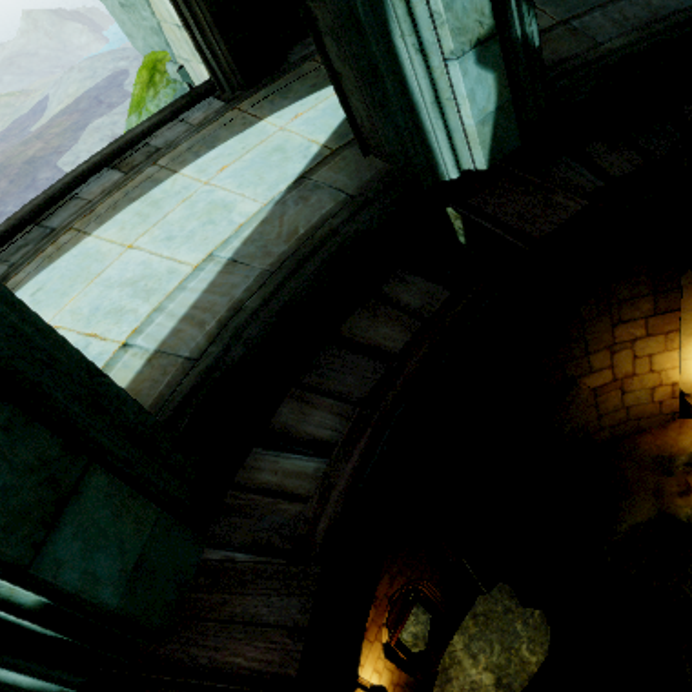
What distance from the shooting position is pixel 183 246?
456 cm

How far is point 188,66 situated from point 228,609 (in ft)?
21.5

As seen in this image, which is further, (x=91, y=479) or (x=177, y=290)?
(x=177, y=290)

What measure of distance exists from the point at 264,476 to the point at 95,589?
52.9 inches

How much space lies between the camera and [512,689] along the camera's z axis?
41.8 feet

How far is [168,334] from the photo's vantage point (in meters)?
3.86

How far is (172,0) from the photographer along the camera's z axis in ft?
19.1

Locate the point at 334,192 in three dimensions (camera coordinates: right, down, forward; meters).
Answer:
(-0.06, -1.10, 4.22)

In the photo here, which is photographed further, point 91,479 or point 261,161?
point 261,161

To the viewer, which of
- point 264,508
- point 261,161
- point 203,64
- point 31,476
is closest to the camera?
point 31,476

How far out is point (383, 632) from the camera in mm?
11400

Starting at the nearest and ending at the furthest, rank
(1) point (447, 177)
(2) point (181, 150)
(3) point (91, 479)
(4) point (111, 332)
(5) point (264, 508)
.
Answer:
(3) point (91, 479), (5) point (264, 508), (1) point (447, 177), (4) point (111, 332), (2) point (181, 150)

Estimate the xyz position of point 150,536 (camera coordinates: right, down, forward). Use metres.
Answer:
(-0.76, 0.76, 2.45)

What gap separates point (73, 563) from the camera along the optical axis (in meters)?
2.16

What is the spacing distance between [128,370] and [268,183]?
186 cm

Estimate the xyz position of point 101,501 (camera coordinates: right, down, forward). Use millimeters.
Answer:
(-871, 567, 2269)

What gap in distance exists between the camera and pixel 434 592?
12.7m

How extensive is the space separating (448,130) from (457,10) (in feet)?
2.33

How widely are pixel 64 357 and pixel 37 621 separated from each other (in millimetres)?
950

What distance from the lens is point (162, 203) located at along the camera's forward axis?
5.22 meters

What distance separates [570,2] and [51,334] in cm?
485

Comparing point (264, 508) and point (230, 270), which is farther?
point (230, 270)

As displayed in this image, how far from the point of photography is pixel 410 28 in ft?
10.5
